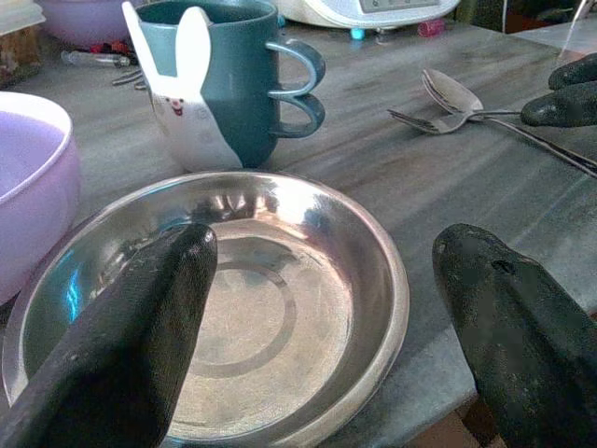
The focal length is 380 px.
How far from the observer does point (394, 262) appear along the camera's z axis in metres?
0.151

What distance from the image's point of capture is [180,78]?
18.9cm

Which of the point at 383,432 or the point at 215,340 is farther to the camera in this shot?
the point at 215,340

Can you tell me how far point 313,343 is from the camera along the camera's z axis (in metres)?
0.150

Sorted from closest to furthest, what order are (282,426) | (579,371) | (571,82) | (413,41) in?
(579,371) < (282,426) < (571,82) < (413,41)

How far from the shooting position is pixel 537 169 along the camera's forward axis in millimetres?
252

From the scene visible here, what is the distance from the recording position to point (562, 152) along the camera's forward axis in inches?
10.50

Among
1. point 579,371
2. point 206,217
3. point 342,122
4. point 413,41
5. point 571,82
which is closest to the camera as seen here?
point 579,371

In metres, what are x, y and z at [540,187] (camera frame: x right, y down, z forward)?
(0.150, -0.022, 0.237)

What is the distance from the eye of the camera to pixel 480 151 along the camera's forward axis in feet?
0.886

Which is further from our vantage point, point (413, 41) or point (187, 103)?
point (413, 41)

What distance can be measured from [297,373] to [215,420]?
0.032 metres

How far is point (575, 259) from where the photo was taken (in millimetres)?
189

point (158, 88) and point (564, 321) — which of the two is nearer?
point (564, 321)

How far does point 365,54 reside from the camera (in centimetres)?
44.7

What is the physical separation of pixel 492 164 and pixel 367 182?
0.300 feet

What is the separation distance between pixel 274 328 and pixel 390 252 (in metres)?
0.058

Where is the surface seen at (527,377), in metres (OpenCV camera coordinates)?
(0.037, 0.026, 0.062)

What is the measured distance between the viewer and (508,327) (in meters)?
0.066

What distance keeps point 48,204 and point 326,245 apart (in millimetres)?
118

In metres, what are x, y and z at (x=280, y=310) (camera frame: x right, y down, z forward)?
(-0.010, 0.039, 0.164)

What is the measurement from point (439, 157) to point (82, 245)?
0.224 meters

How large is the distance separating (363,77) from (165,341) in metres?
0.376
